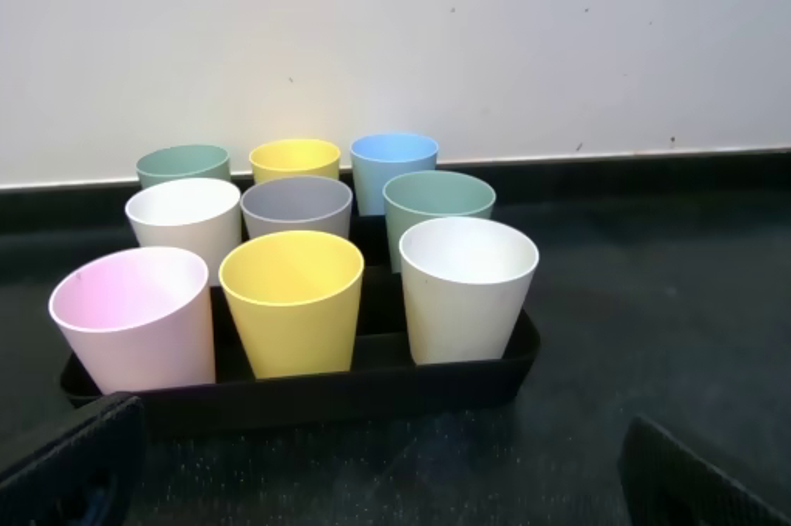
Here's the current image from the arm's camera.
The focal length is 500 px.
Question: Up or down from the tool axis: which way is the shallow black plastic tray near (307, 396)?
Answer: Down.

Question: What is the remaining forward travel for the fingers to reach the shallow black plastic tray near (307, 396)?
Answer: 0.137 m.

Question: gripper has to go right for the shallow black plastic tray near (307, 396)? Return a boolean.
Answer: false

